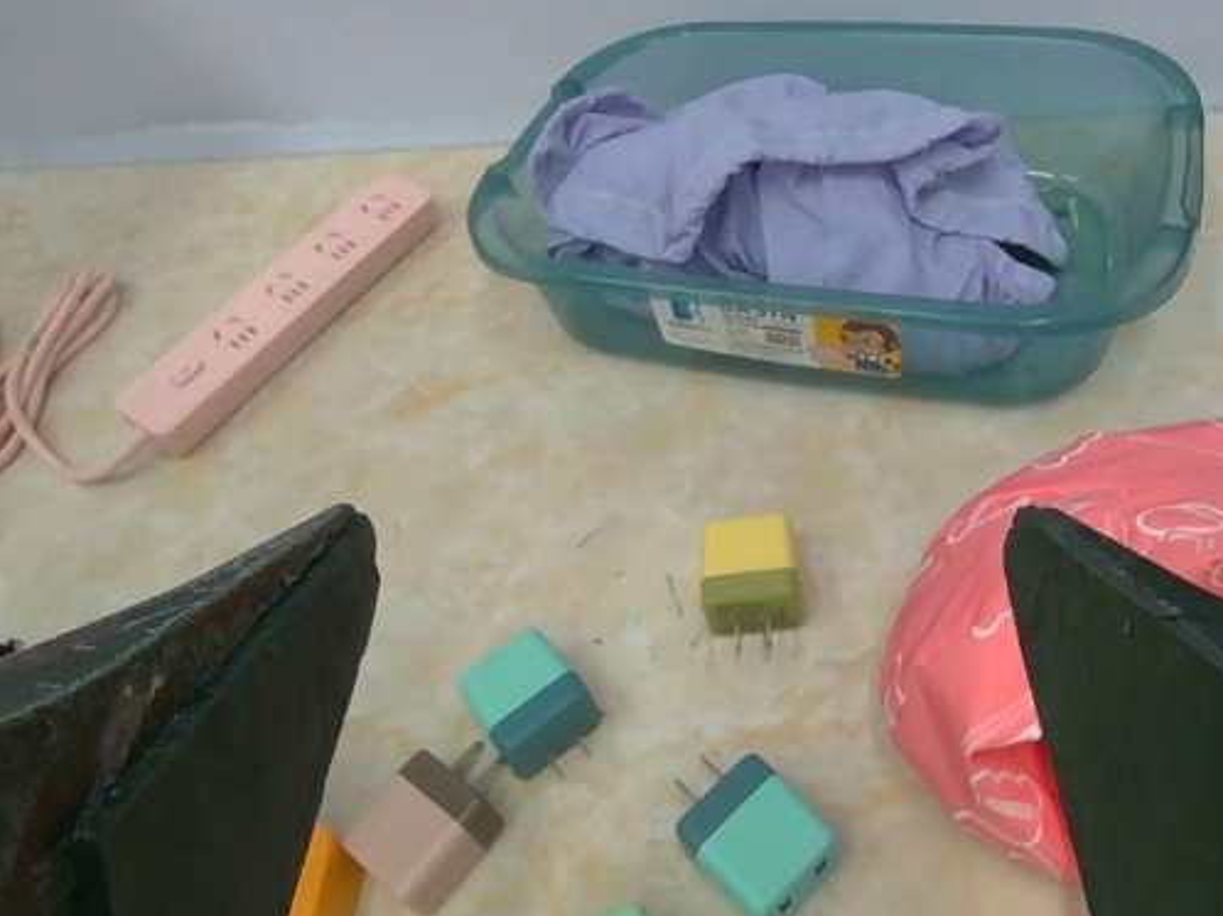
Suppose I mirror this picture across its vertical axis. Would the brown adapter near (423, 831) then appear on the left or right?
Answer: right
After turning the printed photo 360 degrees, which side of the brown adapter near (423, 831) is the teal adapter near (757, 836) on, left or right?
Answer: right
